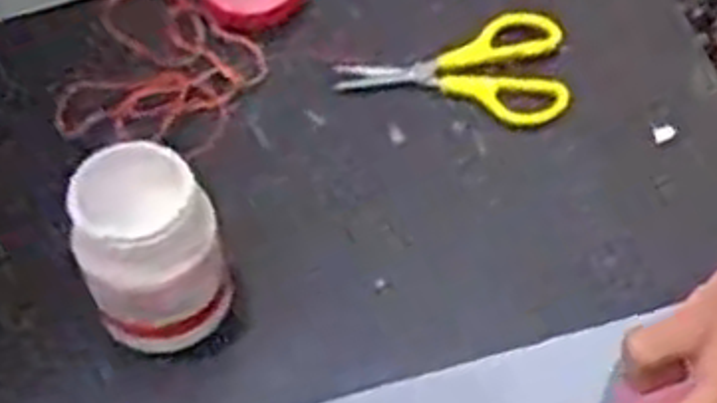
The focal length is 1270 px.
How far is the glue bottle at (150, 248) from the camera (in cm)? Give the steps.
Edges: (150, 141), (150, 355)
True size ≈ 9.2 cm
Apparent size = 355 - 141 = 214 px
Depth = focal length * true size / apparent size = 1270 * 9.2 / 214 = 54.6 cm
